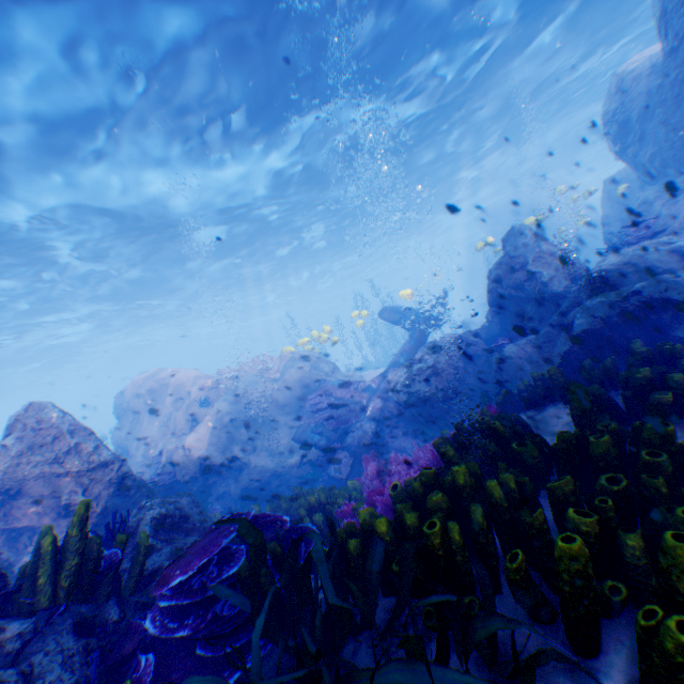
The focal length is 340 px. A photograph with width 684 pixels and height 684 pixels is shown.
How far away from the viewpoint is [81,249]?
17484 mm

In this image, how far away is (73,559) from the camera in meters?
2.72

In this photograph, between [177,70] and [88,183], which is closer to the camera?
[177,70]

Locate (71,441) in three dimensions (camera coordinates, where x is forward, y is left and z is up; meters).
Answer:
(7.11, 5.64, -2.08)

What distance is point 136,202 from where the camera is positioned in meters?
15.4

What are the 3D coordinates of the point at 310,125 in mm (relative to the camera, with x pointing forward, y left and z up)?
(14578, 1344, 9225)

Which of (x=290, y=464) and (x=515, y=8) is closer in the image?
(x=290, y=464)

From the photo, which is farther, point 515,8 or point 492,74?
point 492,74

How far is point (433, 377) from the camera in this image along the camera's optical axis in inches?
375

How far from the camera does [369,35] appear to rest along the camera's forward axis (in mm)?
11242

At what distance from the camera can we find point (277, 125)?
13.8m

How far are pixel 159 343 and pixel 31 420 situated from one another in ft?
155

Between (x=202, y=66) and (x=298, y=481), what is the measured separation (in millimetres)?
13061

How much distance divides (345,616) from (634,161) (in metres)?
14.9

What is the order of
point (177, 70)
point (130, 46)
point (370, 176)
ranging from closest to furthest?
point (130, 46), point (177, 70), point (370, 176)

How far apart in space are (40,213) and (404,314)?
15624mm

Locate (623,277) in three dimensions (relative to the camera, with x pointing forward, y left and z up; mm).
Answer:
(7477, -6156, 1414)

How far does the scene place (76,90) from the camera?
946 centimetres

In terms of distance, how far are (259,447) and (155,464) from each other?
4409 mm

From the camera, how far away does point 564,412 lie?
4789 millimetres

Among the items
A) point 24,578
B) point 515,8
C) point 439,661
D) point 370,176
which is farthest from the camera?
point 370,176

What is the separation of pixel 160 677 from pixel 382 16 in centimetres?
1537

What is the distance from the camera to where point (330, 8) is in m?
9.84
